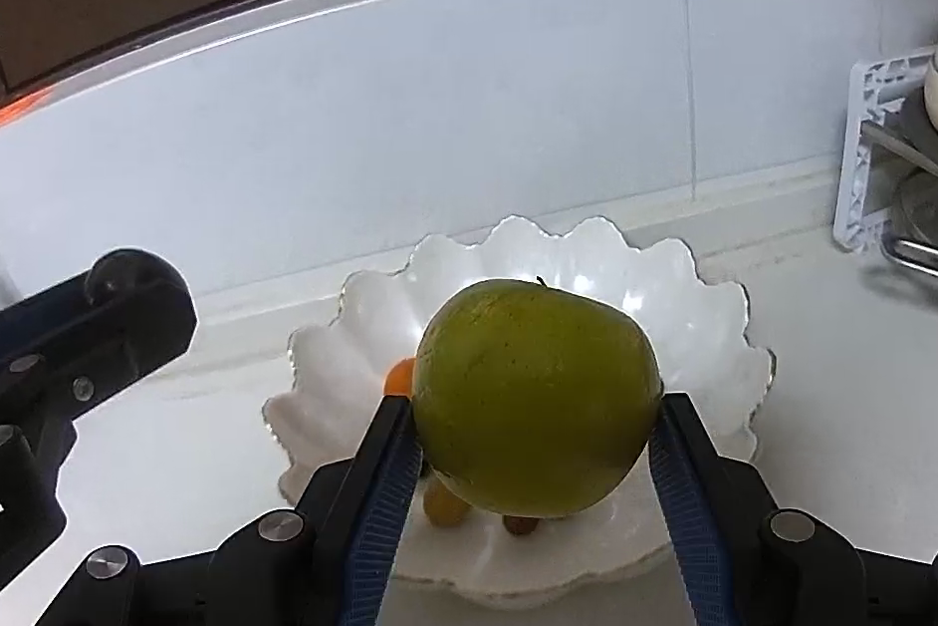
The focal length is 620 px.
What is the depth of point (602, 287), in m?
0.428
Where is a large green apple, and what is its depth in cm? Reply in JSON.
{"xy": [539, 388], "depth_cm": 10.0}
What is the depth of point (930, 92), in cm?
35.8
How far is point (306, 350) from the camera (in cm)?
36.9
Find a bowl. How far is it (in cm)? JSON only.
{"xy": [694, 321], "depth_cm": 37.3}
